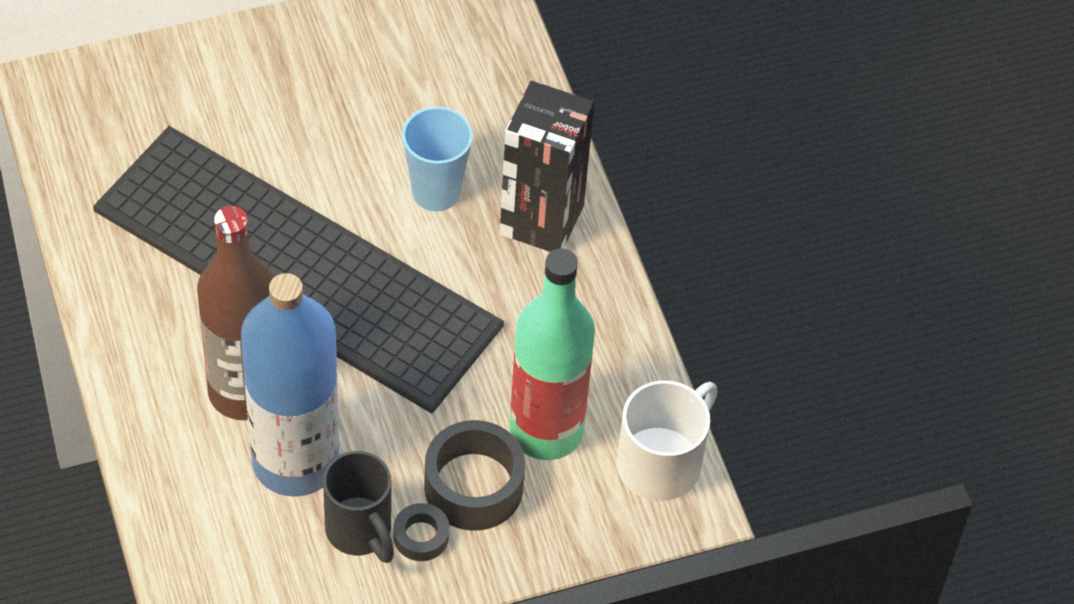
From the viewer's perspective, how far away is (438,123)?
2966 millimetres

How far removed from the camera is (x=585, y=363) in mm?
2716

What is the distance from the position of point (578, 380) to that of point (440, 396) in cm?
19.1

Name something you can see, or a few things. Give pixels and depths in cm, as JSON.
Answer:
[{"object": "mug", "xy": [358, 505], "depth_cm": 280.0}]

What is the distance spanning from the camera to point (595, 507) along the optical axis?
2.815 m

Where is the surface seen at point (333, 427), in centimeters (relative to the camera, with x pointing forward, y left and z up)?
(274.5, 19.8, -12.2)

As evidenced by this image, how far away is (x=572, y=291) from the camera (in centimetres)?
263.7

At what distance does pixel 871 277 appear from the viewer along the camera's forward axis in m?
4.046

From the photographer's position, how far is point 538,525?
2801mm

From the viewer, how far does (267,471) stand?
9.123ft

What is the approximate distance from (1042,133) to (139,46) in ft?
5.300

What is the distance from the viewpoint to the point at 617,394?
288.8 cm

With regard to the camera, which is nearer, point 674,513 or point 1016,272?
point 674,513

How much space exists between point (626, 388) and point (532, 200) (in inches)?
8.56

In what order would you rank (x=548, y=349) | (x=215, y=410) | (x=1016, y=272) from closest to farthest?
(x=548, y=349) → (x=215, y=410) → (x=1016, y=272)

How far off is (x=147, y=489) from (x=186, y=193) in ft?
1.145

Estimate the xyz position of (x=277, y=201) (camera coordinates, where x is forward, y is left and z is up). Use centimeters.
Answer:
(298.0, 27.4, 10.5)

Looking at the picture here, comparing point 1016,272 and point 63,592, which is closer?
point 63,592
